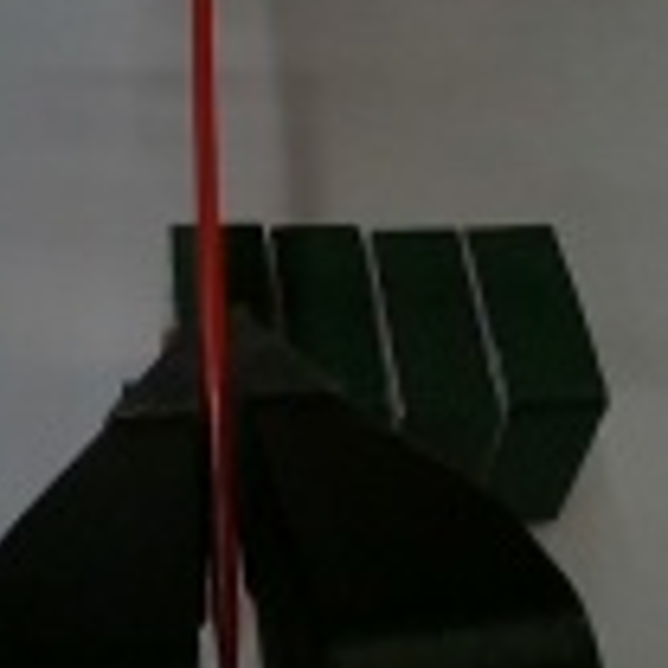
In this picture, how far from the camera is point (x=536, y=562)? In cm, please. No need to be exact.
=> around 9 cm
Out of point (x=369, y=658) and point (x=382, y=9), which is closer in?
=> point (x=369, y=658)
In terms of distance from the camera, by what margin does point (x=105, y=35) exceed point (x=497, y=407)? In cm, please. No need to be exact.
=> around 9 cm
What depth does the camera see point (x=356, y=529) at? In cm, please. No need to be exact.
=> around 9 cm
Guess how far point (x=356, y=549) is from the lens. In cm, please. No need to be exact.
=> around 9 cm
